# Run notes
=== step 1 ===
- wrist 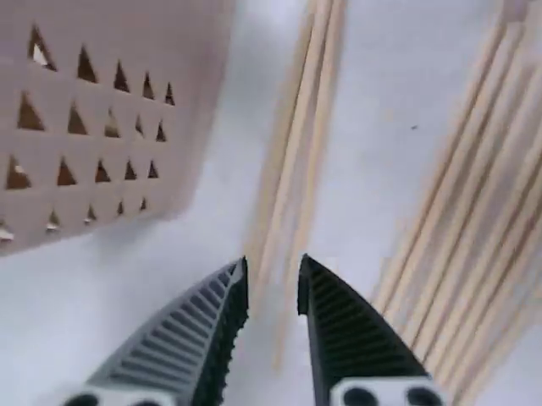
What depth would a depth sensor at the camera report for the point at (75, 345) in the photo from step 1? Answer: The z-distance from the camera to the point at (75, 345) in the photo from step 1 is 23.0 cm.
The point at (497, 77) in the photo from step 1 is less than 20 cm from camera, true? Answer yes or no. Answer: yes
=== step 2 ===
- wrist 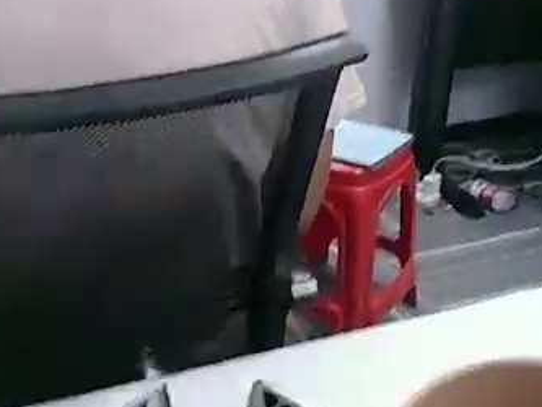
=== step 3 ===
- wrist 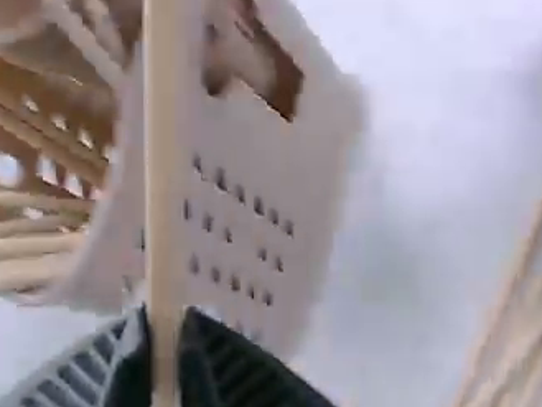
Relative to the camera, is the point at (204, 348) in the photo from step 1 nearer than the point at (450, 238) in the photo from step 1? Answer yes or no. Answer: yes
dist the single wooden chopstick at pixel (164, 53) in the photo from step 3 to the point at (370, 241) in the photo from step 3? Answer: distance from the single wooden chopstick at pixel (164, 53) in the photo from step 3 to the point at (370, 241) in the photo from step 3 is roughly 24.1 cm
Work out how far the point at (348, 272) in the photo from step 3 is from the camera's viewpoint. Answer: In camera coordinates, the point at (348, 272) in the photo from step 3 has a depth of 34.7 cm.
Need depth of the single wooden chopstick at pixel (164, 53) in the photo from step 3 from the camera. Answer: The single wooden chopstick at pixel (164, 53) in the photo from step 3 sits 11.6 cm from the camera.
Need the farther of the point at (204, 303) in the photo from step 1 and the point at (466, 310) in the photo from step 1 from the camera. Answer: For the point at (204, 303) in the photo from step 1 versus the point at (466, 310) in the photo from step 1, the deeper object is the point at (466, 310) in the photo from step 1.
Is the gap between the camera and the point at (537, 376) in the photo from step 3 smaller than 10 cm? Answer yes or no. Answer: no
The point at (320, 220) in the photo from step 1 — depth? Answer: The camera is separated from the point at (320, 220) in the photo from step 1 by 18.2 cm.
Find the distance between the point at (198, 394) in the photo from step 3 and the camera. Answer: The distance between the lens and the point at (198, 394) in the photo from step 3 is 11.9 cm.
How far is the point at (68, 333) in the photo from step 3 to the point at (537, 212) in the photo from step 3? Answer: The estimated distance from the point at (537, 212) in the photo from step 3 to the point at (68, 333) in the photo from step 3 is 24.4 cm.
